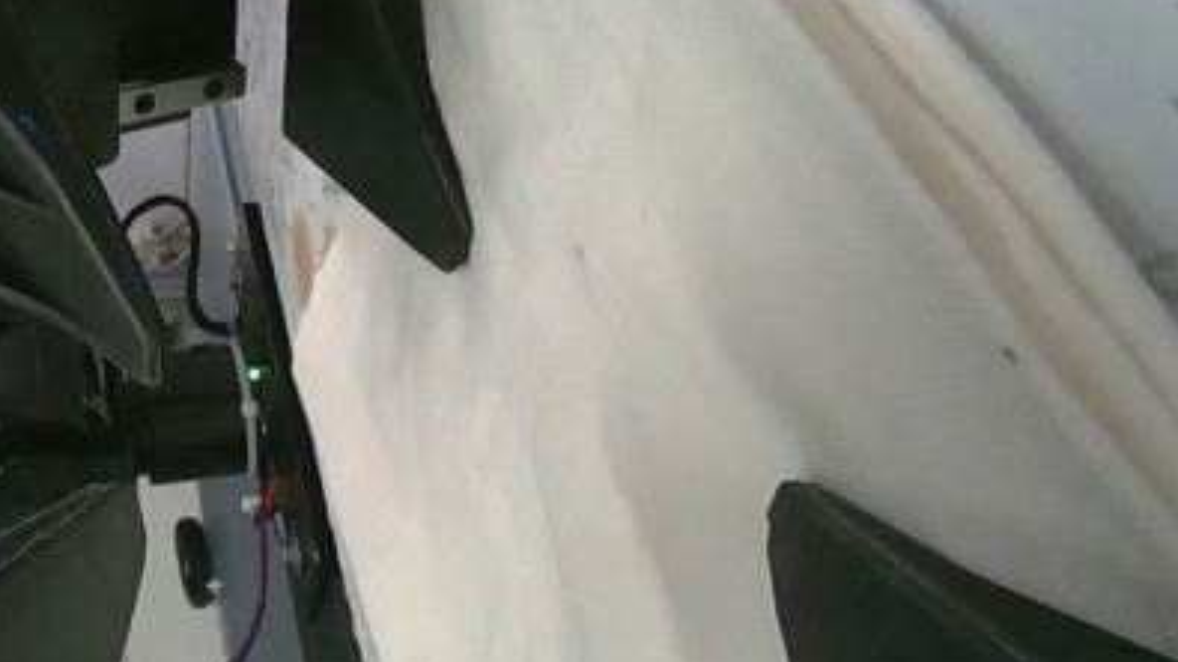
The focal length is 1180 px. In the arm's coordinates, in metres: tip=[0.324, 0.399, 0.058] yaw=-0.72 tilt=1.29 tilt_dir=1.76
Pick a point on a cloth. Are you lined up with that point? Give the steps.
Cloth: at (779, 248)
Going straight down, the gripper lands at: (753, 471)
Offset right in the image ≈ 0.004 m
Offset up in the image ≈ 0.032 m
Image right, in the arm's axes = (cos(yaw), sin(yaw)) = (cos(-0.72), sin(-0.72)) = (0.752, -0.659)
Image up, in the arm's axes = (-sin(yaw), cos(yaw)) = (0.659, 0.752)
Move = offset right × image right + offset up × image up = 0.004 × (0.752, -0.659) + 0.032 × (0.659, 0.752) = (0.024, 0.021) m
Target = tip + move = (0.324, 0.399) + (0.024, 0.021) = (0.348, 0.420) m
Distance to move = √(0.024² + 0.021²) = 0.032 m
Lined up (within 0.02 m)? 0.032 ≥ 0.02, so no
